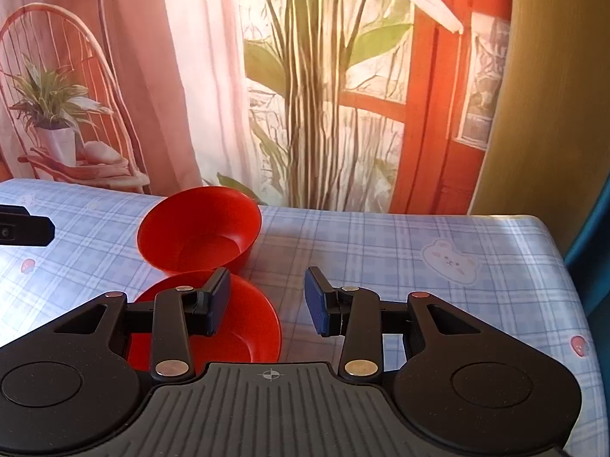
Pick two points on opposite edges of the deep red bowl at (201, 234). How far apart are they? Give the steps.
Actual span ≈ 11.6 cm
Opposite edges: (138, 232), (260, 228)
Span in pixels = √((260 − 138)² + (232 − 228)²) = 122 px
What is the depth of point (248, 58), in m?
0.354
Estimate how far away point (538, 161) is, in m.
0.337
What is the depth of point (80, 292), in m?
0.287
